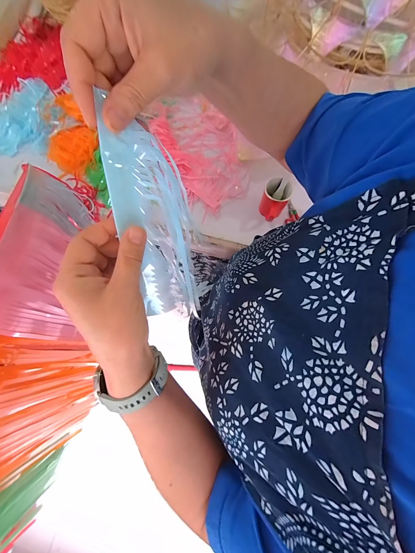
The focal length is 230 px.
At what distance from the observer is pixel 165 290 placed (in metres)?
0.231

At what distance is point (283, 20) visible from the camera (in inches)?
24.07

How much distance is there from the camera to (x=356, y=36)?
526 mm

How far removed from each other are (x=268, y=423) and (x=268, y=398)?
19mm

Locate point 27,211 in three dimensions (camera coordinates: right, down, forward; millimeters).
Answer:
(-258, -94, 332)

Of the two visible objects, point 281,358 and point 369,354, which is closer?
point 369,354

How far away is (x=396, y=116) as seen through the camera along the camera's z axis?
0.184 metres

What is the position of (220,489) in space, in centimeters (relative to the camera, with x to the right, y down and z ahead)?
(1.3, 22.1, 24.0)

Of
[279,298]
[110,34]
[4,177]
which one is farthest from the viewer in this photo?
[4,177]

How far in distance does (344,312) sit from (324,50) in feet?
2.403

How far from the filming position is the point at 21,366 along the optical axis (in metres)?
0.298

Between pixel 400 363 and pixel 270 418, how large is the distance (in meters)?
0.106

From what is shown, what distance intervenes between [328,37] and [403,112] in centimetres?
58.9

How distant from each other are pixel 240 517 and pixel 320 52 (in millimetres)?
895

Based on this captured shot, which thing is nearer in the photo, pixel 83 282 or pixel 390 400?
pixel 390 400

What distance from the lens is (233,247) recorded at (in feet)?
2.163

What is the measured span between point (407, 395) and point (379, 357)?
22 mm

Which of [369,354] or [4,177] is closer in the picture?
[369,354]

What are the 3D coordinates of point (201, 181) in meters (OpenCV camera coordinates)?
(-0.017, -0.287, 0.696)

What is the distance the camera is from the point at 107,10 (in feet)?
0.454

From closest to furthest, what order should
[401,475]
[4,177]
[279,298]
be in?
[401,475]
[279,298]
[4,177]

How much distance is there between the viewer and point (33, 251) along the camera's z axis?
0.315 metres

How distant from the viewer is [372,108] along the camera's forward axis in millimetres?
210
